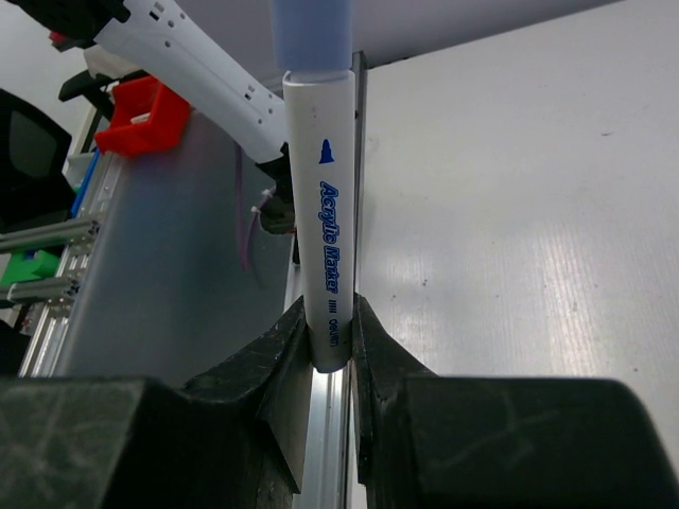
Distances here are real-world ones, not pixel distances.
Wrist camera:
The straight-line distance between pixel (534, 115) and pixel (282, 452) is 581mm.
The estimated depth of pixel (244, 311) from the camera is 579mm.
The distance of pixel (244, 311) from pixel (567, 116) is about 498mm.
